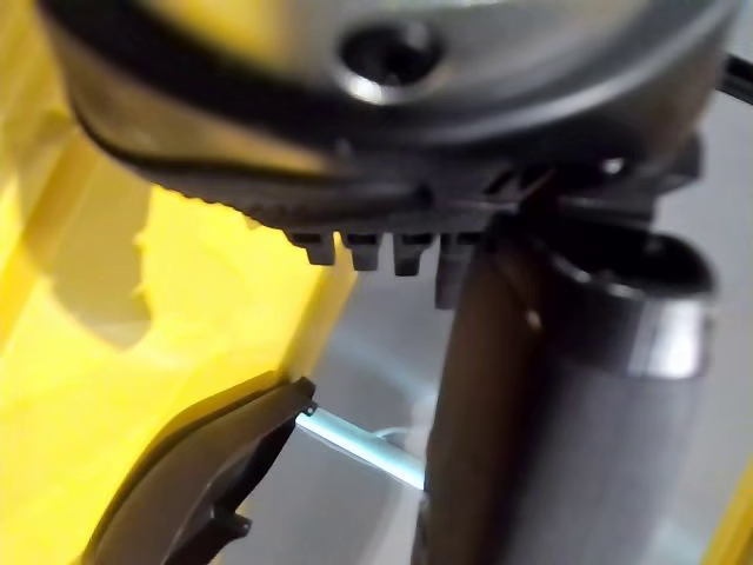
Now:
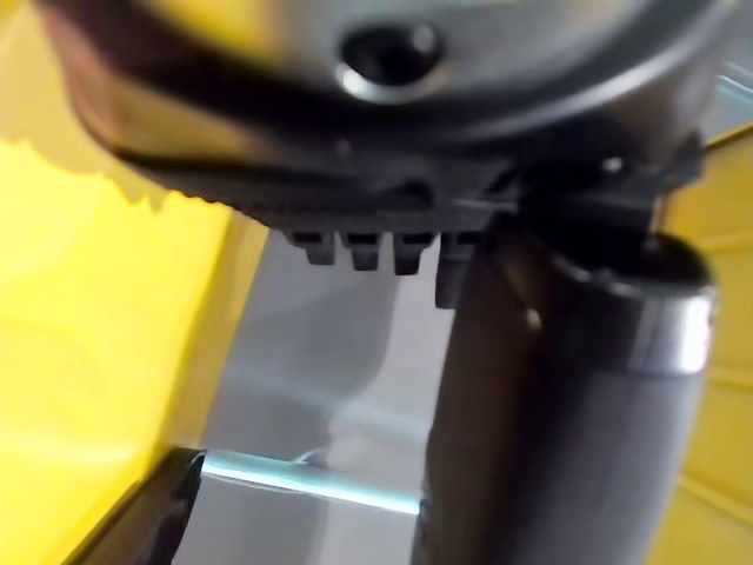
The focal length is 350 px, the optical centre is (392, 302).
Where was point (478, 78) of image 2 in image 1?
moved
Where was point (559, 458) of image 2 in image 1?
on the gripper
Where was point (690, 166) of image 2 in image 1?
on the gripper
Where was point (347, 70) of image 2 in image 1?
moved
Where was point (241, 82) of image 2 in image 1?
on the gripper
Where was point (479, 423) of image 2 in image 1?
on the gripper
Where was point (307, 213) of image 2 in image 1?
on the gripper
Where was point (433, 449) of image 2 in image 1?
on the gripper
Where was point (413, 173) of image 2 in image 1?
on the gripper
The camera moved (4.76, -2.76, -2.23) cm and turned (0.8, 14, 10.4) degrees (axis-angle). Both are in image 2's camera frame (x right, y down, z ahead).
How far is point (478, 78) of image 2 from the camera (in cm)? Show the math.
Same point in image 1: it moved, so can't triangulate
Depth by eye: about 4.2 cm
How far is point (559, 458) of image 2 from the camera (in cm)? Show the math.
Same point in image 1: it moves with the camera, so can't triangulate
Depth by eye: about 4.7 cm
